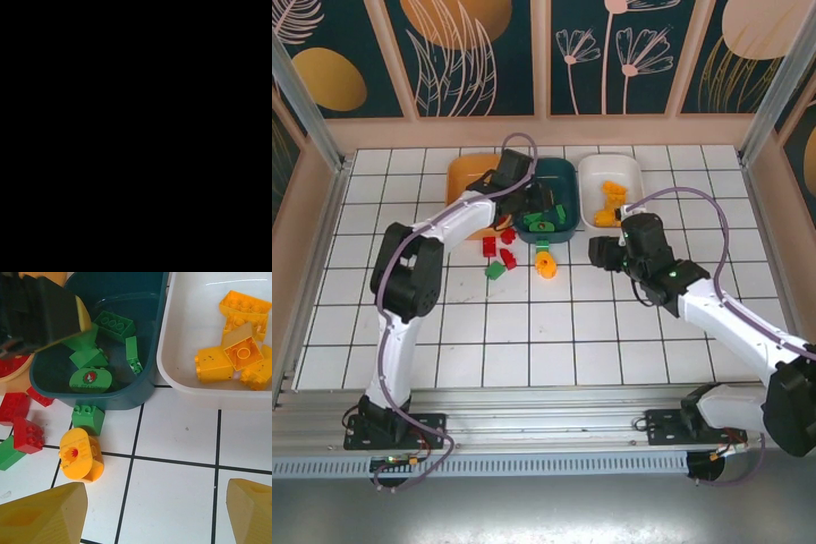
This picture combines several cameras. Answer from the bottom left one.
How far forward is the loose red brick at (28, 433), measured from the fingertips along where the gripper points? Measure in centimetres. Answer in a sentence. For the fingertips to be even with the loose red brick at (28, 433), the arm must advance 18.0 centimetres.
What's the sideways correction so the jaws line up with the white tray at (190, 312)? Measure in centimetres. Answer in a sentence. Seen from the wrist camera, the white tray at (190, 312) is offset from the fingertips by 5.9 centimetres right.
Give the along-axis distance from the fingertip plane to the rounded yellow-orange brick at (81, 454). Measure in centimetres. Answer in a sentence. Only counting the approach direction, the rounded yellow-orange brick at (81, 454) is forward of the fingertip plane by 13.9 centimetres.
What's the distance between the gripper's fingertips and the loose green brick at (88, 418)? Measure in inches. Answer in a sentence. The loose green brick at (88, 418) is located 8.1 inches from the end effector's fingertips.
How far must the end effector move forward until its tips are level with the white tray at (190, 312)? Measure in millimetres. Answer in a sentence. The along-axis distance from the fingertips to the white tray at (190, 312) works out to 307 millimetres.
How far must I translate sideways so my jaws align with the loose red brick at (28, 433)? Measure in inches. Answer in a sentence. I need to move sideways to line up with the loose red brick at (28, 433), and the move is 6.5 inches left.
